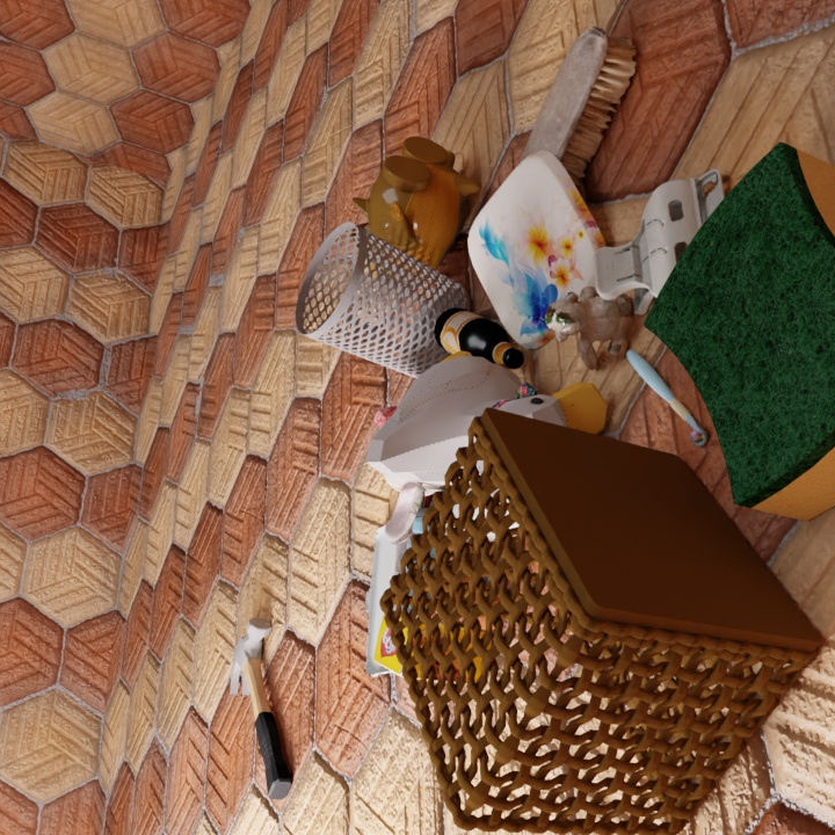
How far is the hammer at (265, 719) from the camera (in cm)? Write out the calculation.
Edges: (251, 620), (275, 799)
Actual size across the line of sight ≈ 29.3 cm
Size in pixels = √((275 − 251)² + (799 − 620)²) = 181 px
Focal length ≈ 1060 px
Depth = focal length × actual size ÷ size in pixels = 1060 × 29.3 ÷ 181 = 171.6 cm
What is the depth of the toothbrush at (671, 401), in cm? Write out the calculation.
Edges: (628, 349), (706, 444)
Actual size across the line of sight ≈ 11.6 cm
Size in pixels = √((706 − 628)² + (444 − 349)²) = 123 px
Depth = focal length × actual size ÷ size in pixels = 1060 × 11.6 ÷ 123 = 100.0 cm
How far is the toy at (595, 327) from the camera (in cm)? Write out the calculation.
Edges: (545, 317), (634, 317)
Actual size across the line of sight ≈ 9.0 cm
Size in pixels = 634 − 545 = 89 px
Depth = focal length × actual size ÷ size in pixels = 1060 × 9.0 ÷ 89 = 107.2 cm
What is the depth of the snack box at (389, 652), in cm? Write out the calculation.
Edges: (367, 633), (479, 635)
Actual size across the line of sight ≈ 12.6 cm
Size in pixels = √((479 − 367)² + (635 − 633)²) = 112 px
Depth = focal length × actual size ÷ size in pixels = 1060 × 12.6 ÷ 112 = 119.2 cm
